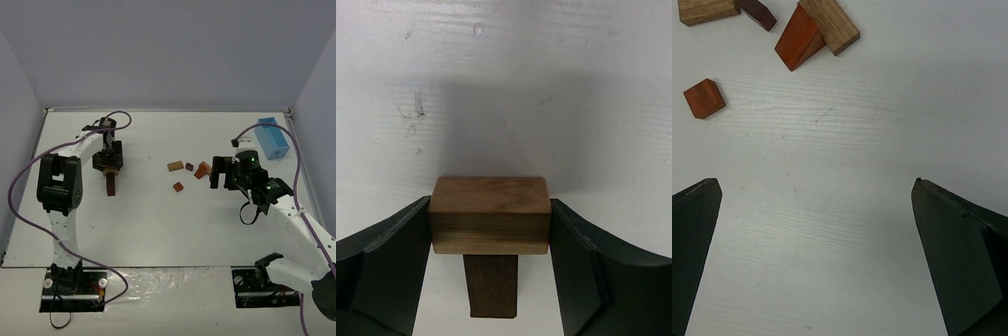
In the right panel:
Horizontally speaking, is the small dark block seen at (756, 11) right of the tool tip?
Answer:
no
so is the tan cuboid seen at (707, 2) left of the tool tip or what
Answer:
yes
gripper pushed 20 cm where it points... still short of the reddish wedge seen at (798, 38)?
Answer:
no
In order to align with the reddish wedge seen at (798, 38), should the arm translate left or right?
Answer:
left
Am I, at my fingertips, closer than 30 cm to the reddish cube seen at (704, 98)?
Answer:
yes
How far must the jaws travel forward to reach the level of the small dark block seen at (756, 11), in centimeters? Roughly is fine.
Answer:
19 cm
